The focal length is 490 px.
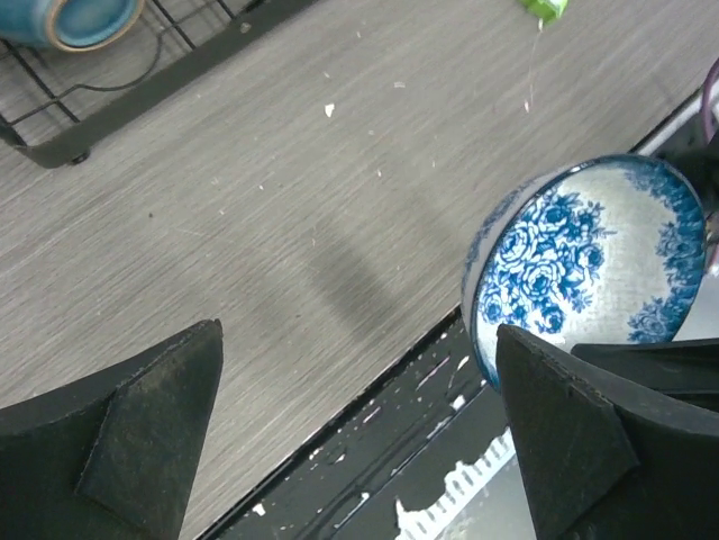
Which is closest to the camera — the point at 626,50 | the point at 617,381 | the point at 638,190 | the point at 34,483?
the point at 34,483

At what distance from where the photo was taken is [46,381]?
1.049 feet

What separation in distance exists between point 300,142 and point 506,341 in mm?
280

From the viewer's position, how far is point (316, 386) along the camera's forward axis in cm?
37.3

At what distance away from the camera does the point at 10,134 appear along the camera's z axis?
0.259 meters

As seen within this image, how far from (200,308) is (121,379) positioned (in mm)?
264

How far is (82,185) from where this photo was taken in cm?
32.9

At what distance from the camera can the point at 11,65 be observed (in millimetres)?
317

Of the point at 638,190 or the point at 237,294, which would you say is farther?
the point at 237,294

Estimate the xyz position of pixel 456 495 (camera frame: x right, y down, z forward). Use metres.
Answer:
(0.082, 0.189, 0.404)

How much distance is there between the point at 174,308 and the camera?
345 mm

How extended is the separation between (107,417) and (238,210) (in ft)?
0.949

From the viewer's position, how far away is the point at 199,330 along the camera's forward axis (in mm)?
131

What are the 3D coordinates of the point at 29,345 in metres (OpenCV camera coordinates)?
(-0.216, 0.050, 0.317)

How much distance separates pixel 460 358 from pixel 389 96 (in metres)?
0.226

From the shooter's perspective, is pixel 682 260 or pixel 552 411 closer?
pixel 552 411

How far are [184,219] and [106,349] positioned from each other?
103 millimetres

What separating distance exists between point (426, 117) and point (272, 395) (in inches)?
10.10

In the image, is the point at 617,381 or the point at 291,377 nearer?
the point at 617,381

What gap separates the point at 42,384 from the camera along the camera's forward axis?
319mm

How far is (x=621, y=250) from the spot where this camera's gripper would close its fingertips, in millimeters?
164

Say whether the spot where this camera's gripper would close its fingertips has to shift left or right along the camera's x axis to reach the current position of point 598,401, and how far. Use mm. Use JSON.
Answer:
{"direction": "right", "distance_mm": 42}

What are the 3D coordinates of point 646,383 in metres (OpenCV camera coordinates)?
(0.130, 0.051, 0.217)

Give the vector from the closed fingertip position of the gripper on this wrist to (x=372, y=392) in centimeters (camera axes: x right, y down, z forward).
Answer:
(1.1, 8.0, 24.3)

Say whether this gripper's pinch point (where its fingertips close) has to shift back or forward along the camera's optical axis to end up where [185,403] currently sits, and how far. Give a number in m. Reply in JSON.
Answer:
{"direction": "back", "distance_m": 0.032}

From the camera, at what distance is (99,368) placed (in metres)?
0.329

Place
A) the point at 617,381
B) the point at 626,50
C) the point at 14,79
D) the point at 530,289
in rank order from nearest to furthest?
1. the point at 617,381
2. the point at 530,289
3. the point at 14,79
4. the point at 626,50
